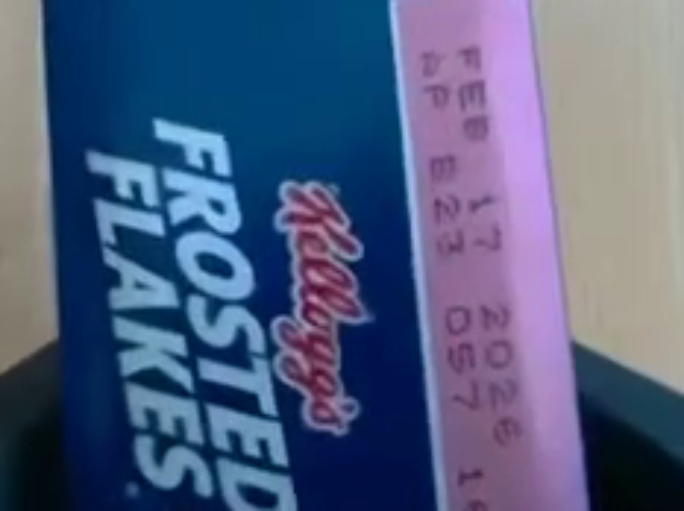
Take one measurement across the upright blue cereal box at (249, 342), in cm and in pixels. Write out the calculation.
Real size ≈ 3.8 cm
Opposite edges: (64, 357), (562, 317)
Apparent size = sqrt((562 - 64)^2 + (357 - 317)^2) = 500 px
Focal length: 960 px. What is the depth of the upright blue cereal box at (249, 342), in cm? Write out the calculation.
Distance from the camera = focal length * real size / apparent size = 960 * 3.8 / 500 = 7.3 cm
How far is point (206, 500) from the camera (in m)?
0.07
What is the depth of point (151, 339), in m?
0.07
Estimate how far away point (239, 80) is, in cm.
7.3
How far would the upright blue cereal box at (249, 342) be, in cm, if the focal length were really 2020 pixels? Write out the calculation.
Distance from the camera = focal length * real size / apparent size = 2020 * 3.8 / 500 = 15.4 cm
